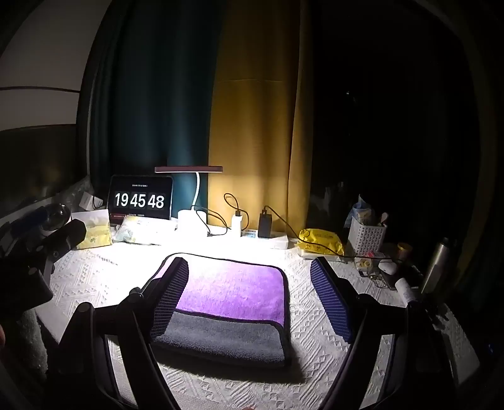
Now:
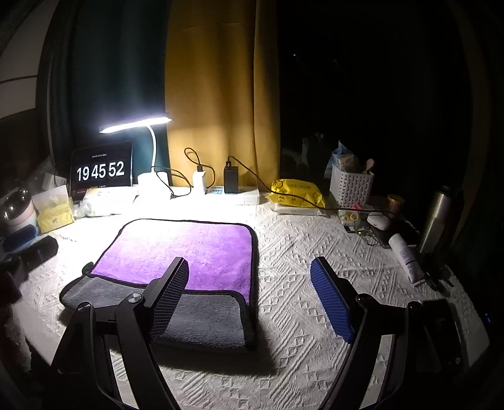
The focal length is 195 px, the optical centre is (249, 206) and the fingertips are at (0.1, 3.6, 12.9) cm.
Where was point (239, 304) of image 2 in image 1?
[278, 331]
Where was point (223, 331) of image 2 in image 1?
[267, 350]
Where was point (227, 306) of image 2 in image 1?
[268, 332]
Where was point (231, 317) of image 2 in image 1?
[272, 340]
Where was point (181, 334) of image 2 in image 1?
[234, 352]
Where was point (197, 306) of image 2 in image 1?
[243, 332]
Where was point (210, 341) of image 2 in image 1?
[257, 357]
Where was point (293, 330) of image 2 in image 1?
[317, 351]
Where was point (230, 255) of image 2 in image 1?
[266, 292]
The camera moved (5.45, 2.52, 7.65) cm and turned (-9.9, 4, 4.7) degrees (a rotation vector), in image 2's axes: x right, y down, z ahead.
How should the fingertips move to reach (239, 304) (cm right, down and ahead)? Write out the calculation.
Match in image 1: (278, 331)
Lens distortion: too large to triangulate
Depth ≈ 22.8 cm
Right of the camera ≈ -1.3 cm
Down from the camera ≈ 12.6 cm
Offset = (right, down, depth) - fingertips = (-1.3, 12.6, 22.8) - (0.1, 3.6, 12.9) = (-1.4, 9.0, 9.9) cm
Between the fingers? no
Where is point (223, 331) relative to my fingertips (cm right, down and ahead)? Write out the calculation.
Match in image 1: (267, 350)
Lens distortion: too large to triangulate
Depth ≈ 18.9 cm
Right of the camera ≈ -3.1 cm
Down from the camera ≈ 14.3 cm
Offset = (right, down, depth) - fingertips = (-3.1, 14.3, 18.9) - (0.1, 3.6, 12.9) = (-3.2, 10.7, 6.0) cm
Between the fingers? no
